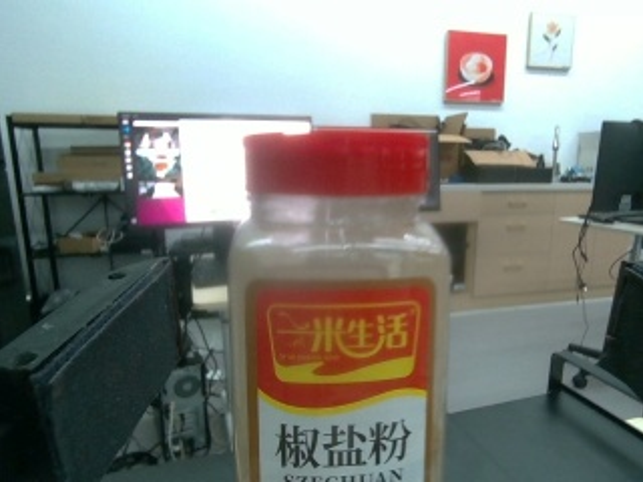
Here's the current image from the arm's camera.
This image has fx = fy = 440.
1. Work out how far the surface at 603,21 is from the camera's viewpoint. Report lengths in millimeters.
approx. 3169 mm
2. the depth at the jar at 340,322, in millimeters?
approx. 119 mm
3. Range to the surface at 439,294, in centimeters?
approx. 12.5 cm
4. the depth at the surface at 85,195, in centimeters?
approx. 286.4 cm
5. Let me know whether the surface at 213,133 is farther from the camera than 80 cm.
yes
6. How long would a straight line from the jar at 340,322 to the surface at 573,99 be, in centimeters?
approx. 383.3 cm
